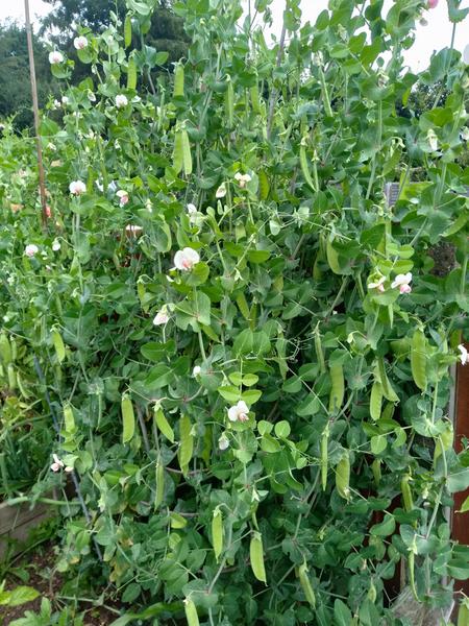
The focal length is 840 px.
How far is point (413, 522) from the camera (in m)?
1.03
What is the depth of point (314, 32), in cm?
106.5
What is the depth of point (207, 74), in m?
1.11
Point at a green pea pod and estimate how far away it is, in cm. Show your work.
Pixel: (324, 456)
Opposite edges: (323, 490), (327, 424)
Apparent size = √((327 − 323)² + (490 − 424)²) = 66 px
Physical size ≈ 7.9 cm
Depth = focal length × physical size ÷ apparent size = 840 × 7.9 ÷ 66 = 100.5 cm
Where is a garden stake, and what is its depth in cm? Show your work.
Pixel: (58, 432)
Opposite edges: (35, 357), (100, 559)
Apparent size = √((100 − 35)² + (559 − 357)²) = 212 px
Physical size ≈ 32.5 cm
Depth = focal length × physical size ÷ apparent size = 840 × 32.5 ÷ 212 = 128.8 cm
